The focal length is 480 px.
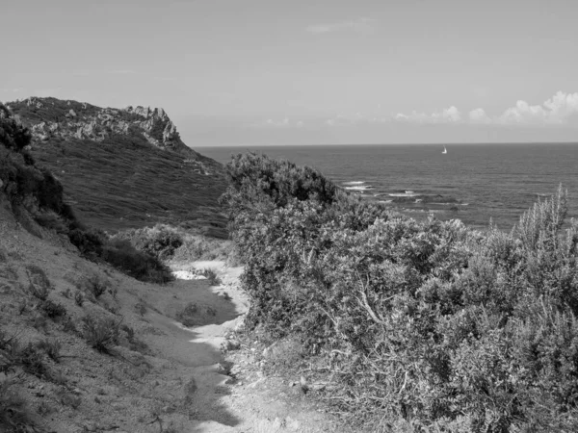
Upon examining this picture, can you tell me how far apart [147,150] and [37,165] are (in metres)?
50.6

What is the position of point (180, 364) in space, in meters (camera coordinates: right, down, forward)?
(-2.48, 3.38, 11.05)

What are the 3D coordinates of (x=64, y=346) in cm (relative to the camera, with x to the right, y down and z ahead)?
(-406, 236, 873)

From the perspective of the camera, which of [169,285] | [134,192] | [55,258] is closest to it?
[55,258]

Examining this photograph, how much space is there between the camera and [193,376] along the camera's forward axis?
10320 millimetres

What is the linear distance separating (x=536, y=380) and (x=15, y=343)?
729 centimetres

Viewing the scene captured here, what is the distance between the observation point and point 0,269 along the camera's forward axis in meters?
10.3

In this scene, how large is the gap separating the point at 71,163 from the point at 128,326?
4239 cm

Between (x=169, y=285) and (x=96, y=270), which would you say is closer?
(x=96, y=270)

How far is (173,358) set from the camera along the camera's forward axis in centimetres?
1126

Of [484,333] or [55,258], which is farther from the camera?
[55,258]

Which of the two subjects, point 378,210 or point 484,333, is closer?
point 484,333

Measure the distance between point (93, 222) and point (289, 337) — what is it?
81.0 feet

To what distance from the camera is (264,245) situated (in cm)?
1378

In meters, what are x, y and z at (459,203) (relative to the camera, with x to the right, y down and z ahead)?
(24.18, -1.85, 68.75)

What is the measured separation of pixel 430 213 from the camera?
9648 mm

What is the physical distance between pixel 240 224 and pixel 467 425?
13982 millimetres

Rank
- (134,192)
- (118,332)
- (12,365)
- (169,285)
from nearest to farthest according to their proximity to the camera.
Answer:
(12,365) < (118,332) < (169,285) < (134,192)

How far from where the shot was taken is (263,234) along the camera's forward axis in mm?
13727

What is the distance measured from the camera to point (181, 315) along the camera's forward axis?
51.0 feet

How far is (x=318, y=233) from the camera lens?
1282cm

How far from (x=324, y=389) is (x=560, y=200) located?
524cm

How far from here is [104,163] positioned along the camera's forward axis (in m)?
54.3
